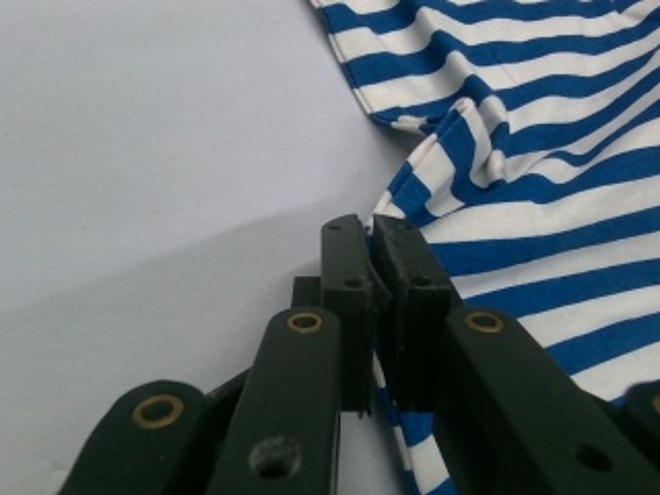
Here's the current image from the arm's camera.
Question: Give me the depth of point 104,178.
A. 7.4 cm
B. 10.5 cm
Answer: B

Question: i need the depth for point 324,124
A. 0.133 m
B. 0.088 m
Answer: A

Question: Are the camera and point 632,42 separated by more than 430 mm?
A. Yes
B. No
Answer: B

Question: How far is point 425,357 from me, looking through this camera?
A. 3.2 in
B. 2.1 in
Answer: A

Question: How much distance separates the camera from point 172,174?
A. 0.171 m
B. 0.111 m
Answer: B

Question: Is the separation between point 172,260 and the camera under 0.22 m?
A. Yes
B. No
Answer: A

